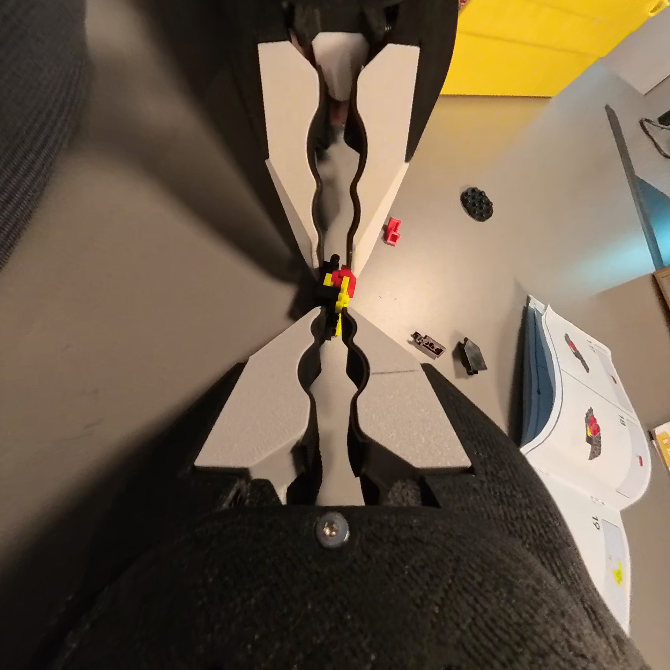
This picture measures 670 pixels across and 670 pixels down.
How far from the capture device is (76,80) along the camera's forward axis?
139 mm

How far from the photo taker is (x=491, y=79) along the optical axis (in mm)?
282

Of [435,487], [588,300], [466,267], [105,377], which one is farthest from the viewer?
[588,300]

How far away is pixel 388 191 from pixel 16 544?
19.9 centimetres

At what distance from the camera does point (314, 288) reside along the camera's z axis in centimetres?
16.7

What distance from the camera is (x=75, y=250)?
5.03 inches

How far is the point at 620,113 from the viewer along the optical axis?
0.46 m

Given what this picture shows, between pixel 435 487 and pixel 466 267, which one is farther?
pixel 466 267

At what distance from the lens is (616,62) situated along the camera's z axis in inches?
83.31

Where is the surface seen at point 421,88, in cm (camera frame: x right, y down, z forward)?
(3.6, -10.4, 11.9)

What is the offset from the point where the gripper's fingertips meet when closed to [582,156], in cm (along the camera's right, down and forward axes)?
(31.5, -21.4, 20.5)

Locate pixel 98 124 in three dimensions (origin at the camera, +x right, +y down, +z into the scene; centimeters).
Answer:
(-12.4, -11.0, 14.7)

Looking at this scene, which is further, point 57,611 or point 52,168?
point 52,168

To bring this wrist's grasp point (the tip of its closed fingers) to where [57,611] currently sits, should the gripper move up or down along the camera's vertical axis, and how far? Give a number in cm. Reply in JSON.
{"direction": "down", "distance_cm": 10.7}

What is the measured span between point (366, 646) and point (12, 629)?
0.13 meters

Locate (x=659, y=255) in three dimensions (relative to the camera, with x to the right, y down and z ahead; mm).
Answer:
(412, -101, 357)

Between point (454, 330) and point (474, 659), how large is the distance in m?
0.18

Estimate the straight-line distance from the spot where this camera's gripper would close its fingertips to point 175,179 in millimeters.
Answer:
113

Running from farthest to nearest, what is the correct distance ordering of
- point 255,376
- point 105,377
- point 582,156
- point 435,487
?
point 582,156
point 105,377
point 255,376
point 435,487

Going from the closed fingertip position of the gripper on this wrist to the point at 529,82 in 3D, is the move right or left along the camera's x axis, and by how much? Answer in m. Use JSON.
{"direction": "right", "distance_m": 0.218}

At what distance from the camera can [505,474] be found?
63 mm

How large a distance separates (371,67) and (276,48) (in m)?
0.04

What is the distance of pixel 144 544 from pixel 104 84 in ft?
0.73

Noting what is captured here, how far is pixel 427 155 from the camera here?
24.3cm

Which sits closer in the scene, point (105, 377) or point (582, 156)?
point (105, 377)

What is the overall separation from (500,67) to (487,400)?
317mm

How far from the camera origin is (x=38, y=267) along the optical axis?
12.1cm
